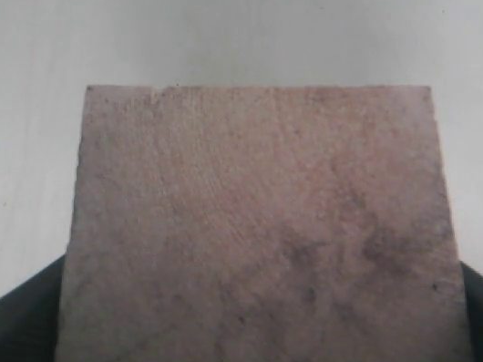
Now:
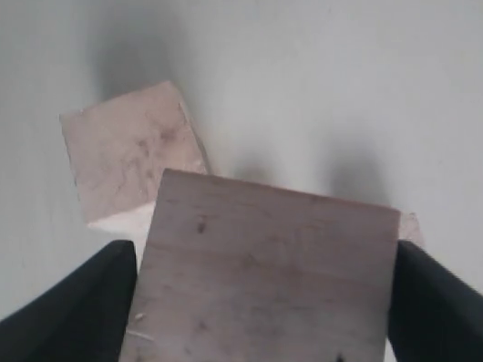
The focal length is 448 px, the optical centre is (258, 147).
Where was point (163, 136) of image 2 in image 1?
[374, 259]
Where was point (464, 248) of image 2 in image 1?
out of view
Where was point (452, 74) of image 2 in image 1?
out of view
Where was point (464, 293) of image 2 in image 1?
on the gripper
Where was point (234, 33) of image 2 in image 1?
[467, 35]
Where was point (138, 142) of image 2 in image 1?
[294, 254]
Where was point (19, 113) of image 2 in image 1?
[9, 54]
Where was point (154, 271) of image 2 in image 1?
moved
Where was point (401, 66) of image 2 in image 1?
out of view
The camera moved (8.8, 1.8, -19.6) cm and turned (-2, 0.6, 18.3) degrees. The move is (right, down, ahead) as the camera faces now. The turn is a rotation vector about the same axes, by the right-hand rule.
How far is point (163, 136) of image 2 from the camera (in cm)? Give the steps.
Match in image 1: (374, 259)
Lens distortion: small
Without the rotation = (374, 259) rotated by (2, -0.6, -18.3) degrees = (395, 202)
Disparity in x = 395 - 163 = 232 px
Pixels from centre = 395 - 258 = 137 px
Depth = (focal length * move right - pixels from centre * move ahead) / disparity = (448 * 8.8 - 137 * (-19.6)) / 232 = (3942.4 - (-2685.2)) / 232 = 6627.6 / 232 = 28.6 cm
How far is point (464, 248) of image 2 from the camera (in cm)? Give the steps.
Match in image 1: out of view, so can't triangulate
Estimated depth ~ 32.9 cm
